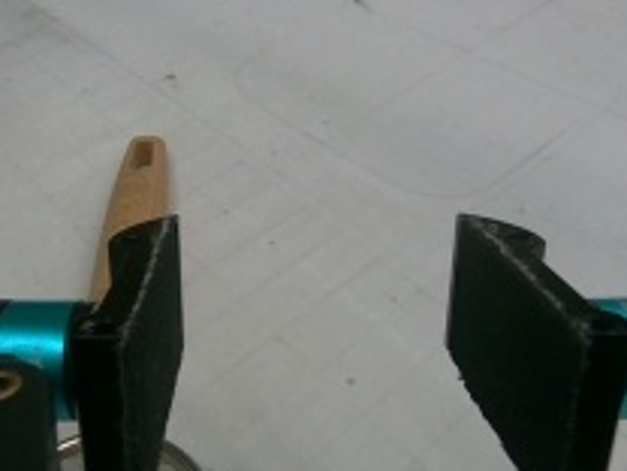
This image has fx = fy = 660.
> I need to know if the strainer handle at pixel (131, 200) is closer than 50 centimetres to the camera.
Yes.
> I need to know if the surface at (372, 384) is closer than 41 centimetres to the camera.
Yes.
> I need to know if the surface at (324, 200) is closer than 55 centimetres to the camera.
Yes.
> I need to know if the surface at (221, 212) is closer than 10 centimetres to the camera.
No.
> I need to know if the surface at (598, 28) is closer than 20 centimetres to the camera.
No.
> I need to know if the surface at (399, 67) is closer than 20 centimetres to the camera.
No.
